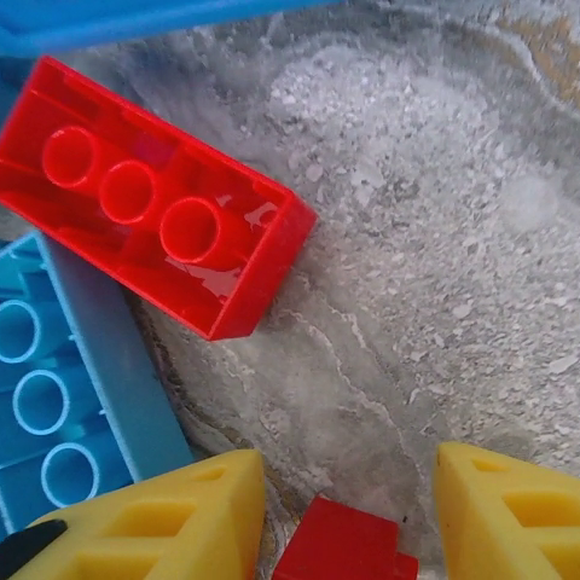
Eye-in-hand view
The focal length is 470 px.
> Viewing this photo the right way up, on which side of the small red lego seen at (342,550) does the larger red lego seen at (137,199) appear: left or right?
left
> Suppose the light blue lego seen at (64,387) is slid to the left in the camera's view while the gripper stays still. Relative to the gripper, is the light blue lego seen at (64,387) moving away from it or toward it?
away from it
> To shift a digital zoom from framing the larger red lego seen at (137,199) to framing the small red lego seen at (342,550), which horizontal direction must the view pan in the image, left or right?
right
> In a coordinate system for this image where y increases upward, would the light blue lego seen at (64,387) get a higher y value than the larger red lego seen at (137,199)?
no
> If you slide a sheet of paper down over the printed photo from its top edge, which of the larger red lego seen at (137,199) or the light blue lego seen at (64,387) gets hidden first?
the larger red lego
